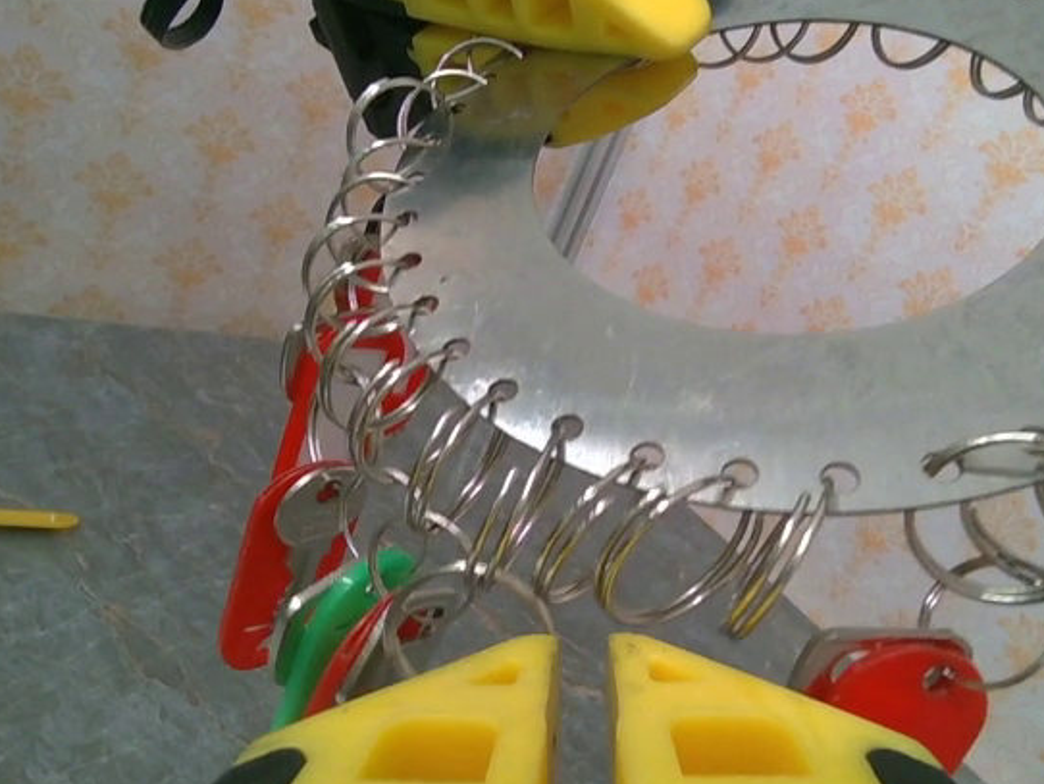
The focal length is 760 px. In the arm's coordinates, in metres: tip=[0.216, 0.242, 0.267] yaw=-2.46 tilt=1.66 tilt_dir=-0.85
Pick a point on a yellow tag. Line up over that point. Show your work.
Yellow tag: at (27, 519)
Spot straight below the gripper: (588, 670)
Offset right in the picture ~ -0.218 m
Offset up in the picture ~ 0.275 m
Picture right, in the arm's axes = (cos(yaw), sin(yaw)) = (cos(-2.46), sin(-2.46)) = (-0.777, -0.630)
Picture up, in the arm's axes = (-sin(yaw), cos(yaw)) = (0.630, -0.777)
Move = offset right * picture right + offset up * picture up = -0.218 * (-0.777, -0.630) + 0.275 * (0.630, -0.777) = (0.343, -0.076) m
Goal = tip + move = (0.216, 0.242) + (0.343, -0.076) = (0.559, 0.166) m
Length of the move = sqrt(0.343**2 + (-0.076)**2) = 0.351 m
Already lined up (within 0.02 m)? 0.351 >= 0.02, so no
